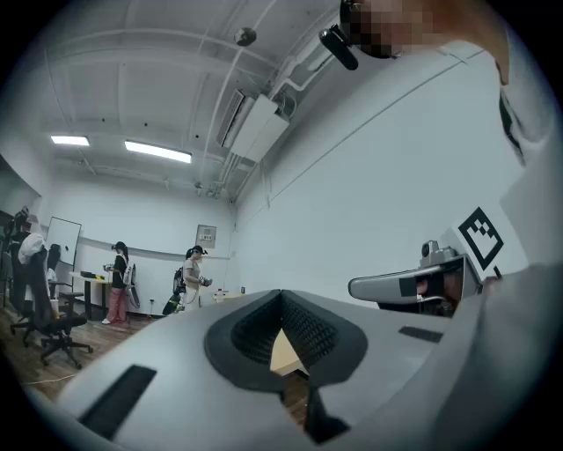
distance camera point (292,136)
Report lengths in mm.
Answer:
1837
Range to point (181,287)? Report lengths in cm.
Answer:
167
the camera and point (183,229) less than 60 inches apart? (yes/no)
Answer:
no
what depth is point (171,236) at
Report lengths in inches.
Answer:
100
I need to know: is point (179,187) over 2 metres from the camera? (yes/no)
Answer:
yes
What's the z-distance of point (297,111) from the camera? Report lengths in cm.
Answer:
159
